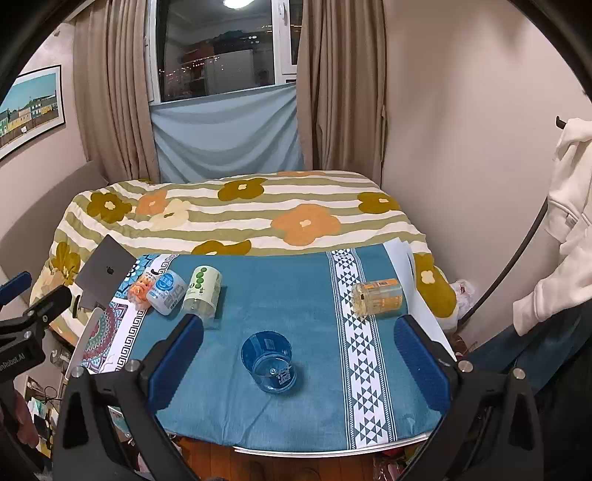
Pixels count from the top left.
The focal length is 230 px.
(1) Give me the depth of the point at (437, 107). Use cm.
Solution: 71.8 cm
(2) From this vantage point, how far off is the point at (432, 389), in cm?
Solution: 6.5 cm
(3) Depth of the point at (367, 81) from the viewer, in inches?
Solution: 43.2 in
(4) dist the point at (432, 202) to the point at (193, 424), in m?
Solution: 1.157 m
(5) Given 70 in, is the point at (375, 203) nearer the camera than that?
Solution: yes
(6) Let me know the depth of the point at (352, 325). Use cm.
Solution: 38.1 cm
